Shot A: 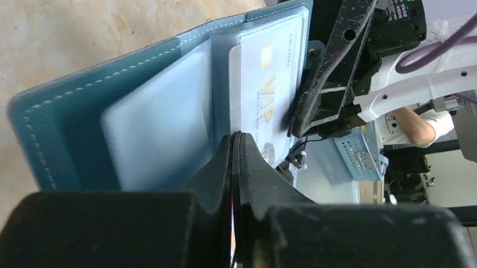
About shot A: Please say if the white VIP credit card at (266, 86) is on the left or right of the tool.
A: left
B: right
B
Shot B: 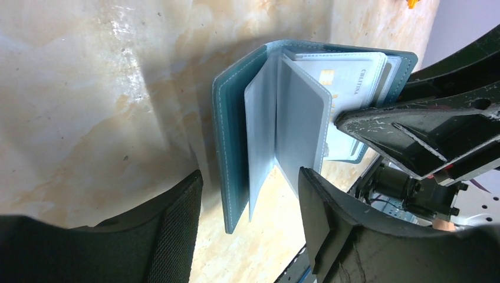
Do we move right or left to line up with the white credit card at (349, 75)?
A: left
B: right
B
